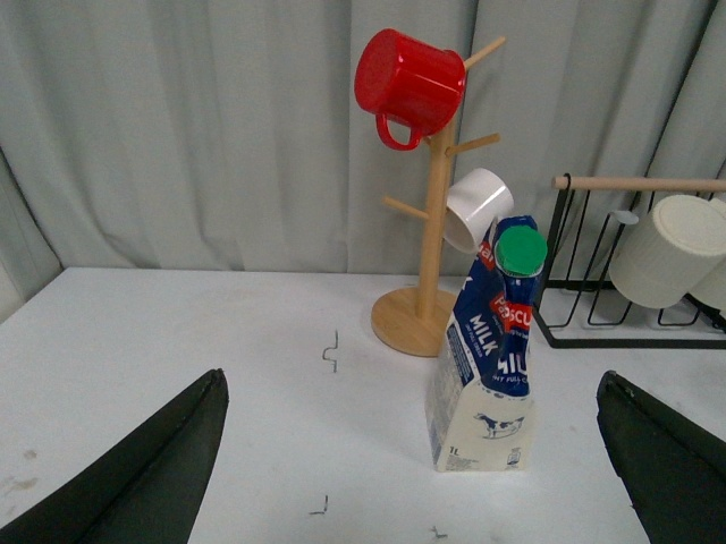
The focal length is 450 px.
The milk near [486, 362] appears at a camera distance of 12.6in.
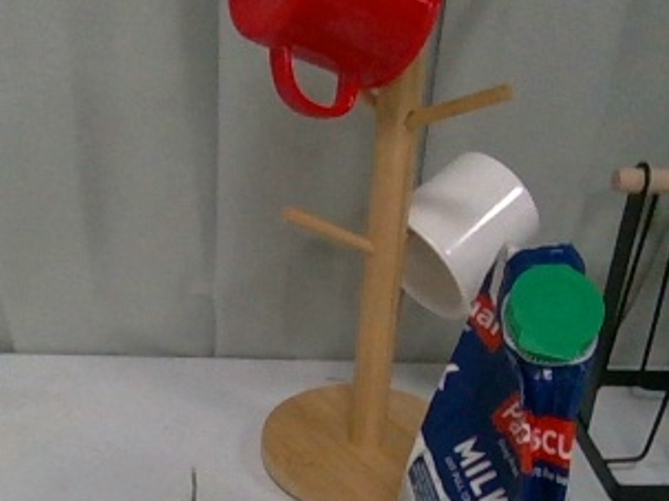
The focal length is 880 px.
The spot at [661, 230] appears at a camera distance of 22.3in.
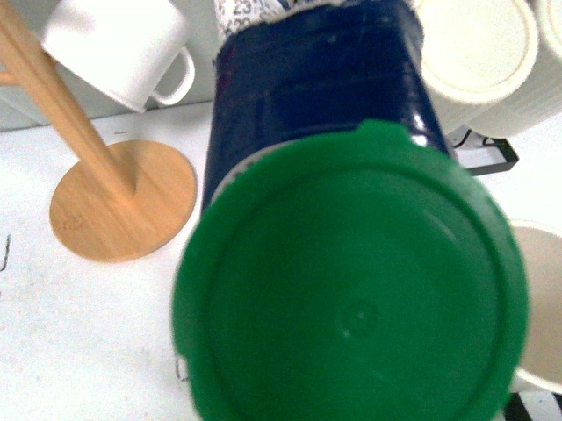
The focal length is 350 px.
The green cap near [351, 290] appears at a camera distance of 2.5in.
